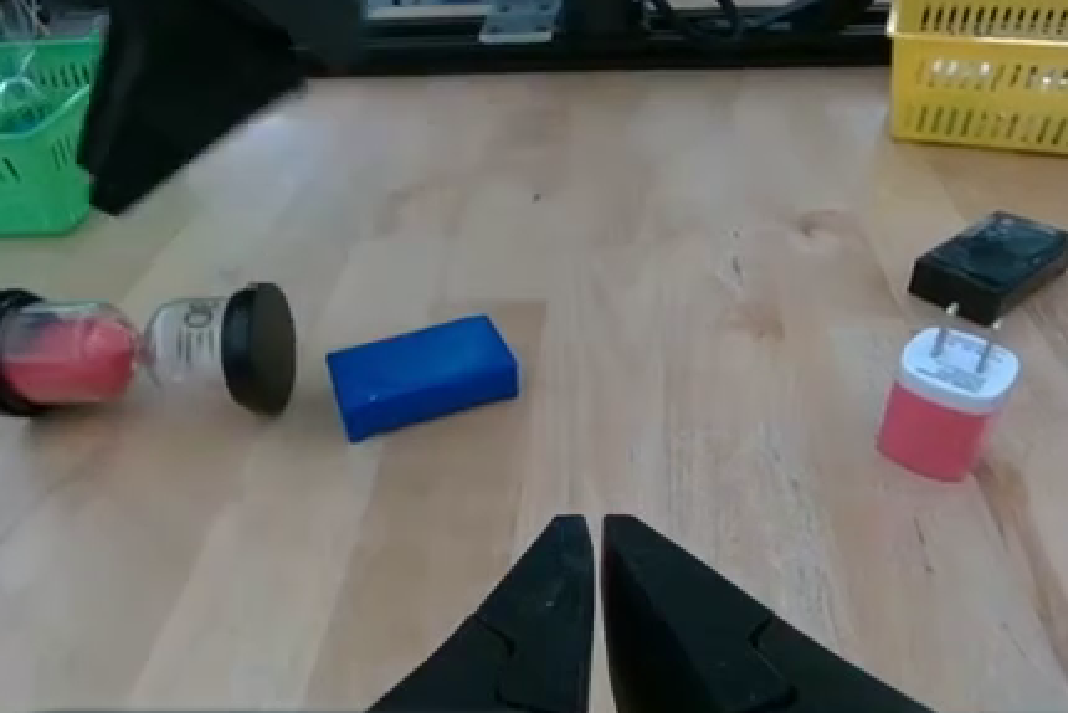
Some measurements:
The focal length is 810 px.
Query: Need the blue block's length.
Result: 6.2 centimeters
